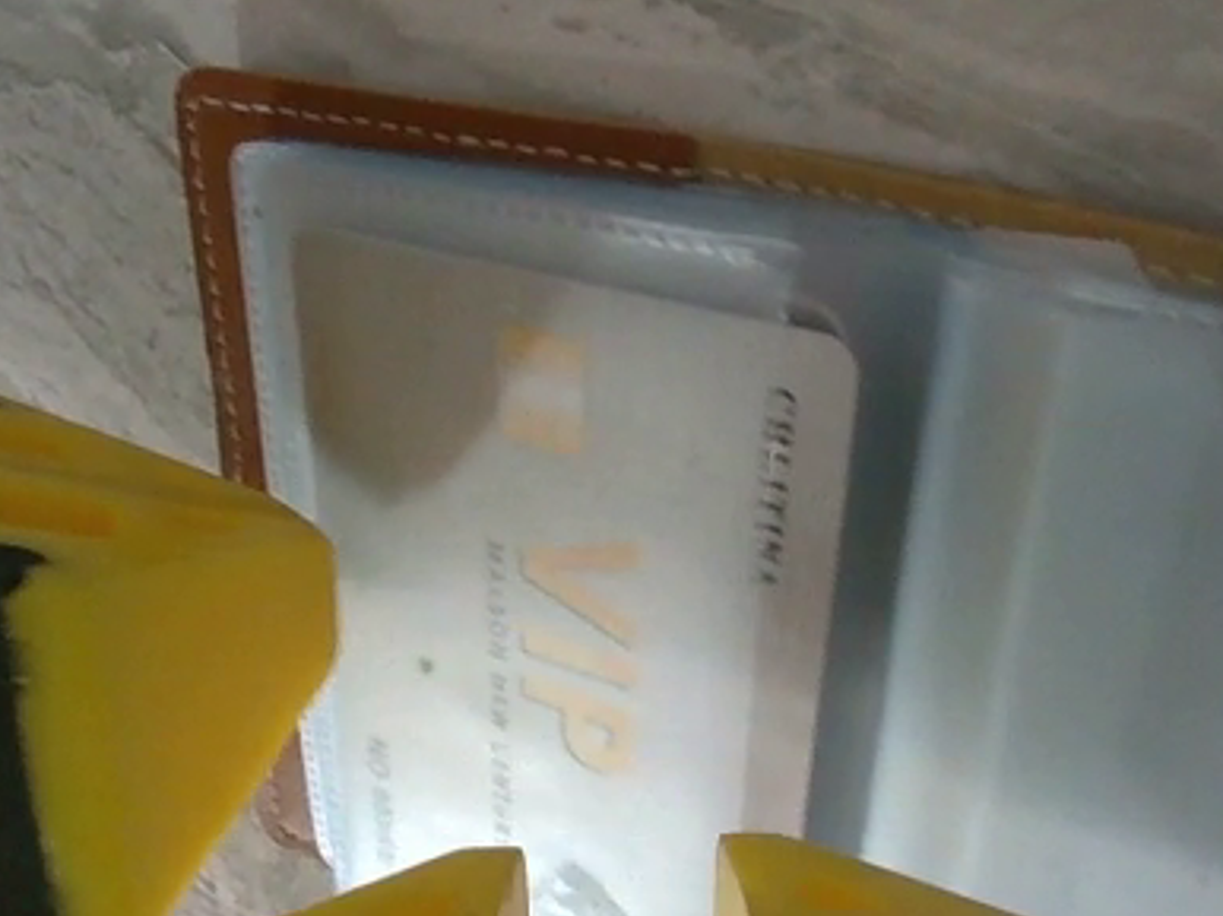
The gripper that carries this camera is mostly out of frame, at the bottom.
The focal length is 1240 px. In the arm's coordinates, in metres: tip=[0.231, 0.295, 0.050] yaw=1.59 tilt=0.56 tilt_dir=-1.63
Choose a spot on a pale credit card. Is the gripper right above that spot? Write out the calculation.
Pale credit card: at (575, 587)
Going straight down, the gripper lands at: (783, 703)
Error right in the image ≈ -0.022 m
Error up in the image ≈ 0.006 m
Image right, in the arm's axes = (cos(yaw), sin(yaw)) = (cos(1.59), sin(1.59)) = (-0.019, 1.000)
Image up, in the arm's axes = (-sin(yaw), cos(yaw)) = (-1.000, -0.019)
Move = error right · image right + error up · image up = -0.022 · (-0.019, 1.000) + 0.006 · (-1.000, -0.019) = (-0.006, -0.022) m
Goal = tip + move = (0.231, 0.295) + (-0.006, -0.022) = (0.225, 0.273) m
Distance to move = √((-0.006)² + (-0.022)²) = 0.023 m
Lined up (within 0.02 m)? 0.023 ≥ 0.02, so no
